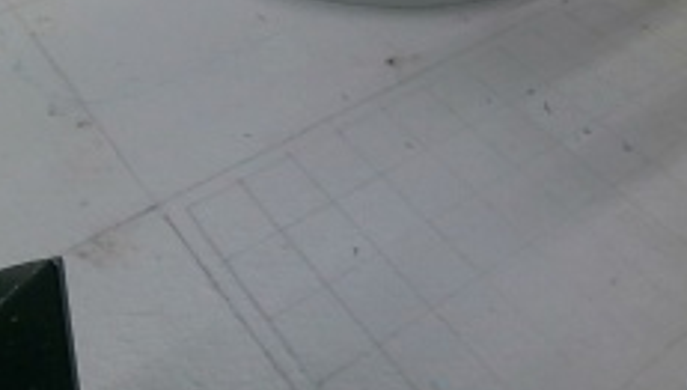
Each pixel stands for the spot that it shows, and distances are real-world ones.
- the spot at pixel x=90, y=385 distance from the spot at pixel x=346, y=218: 88 mm
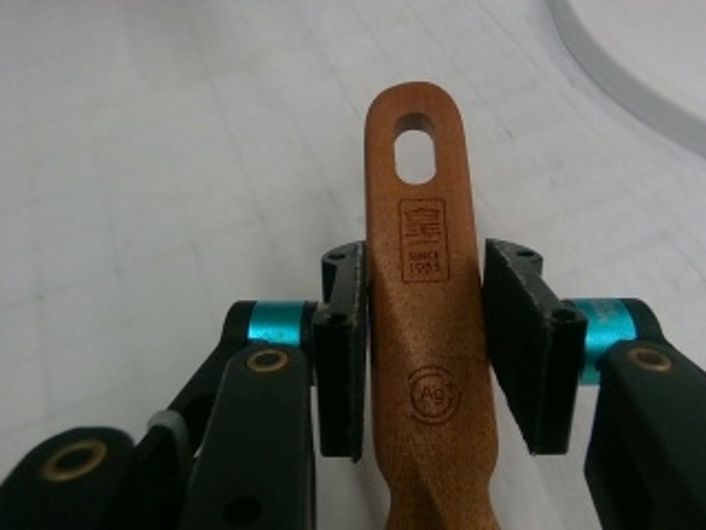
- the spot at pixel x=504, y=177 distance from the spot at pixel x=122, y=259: 130 mm
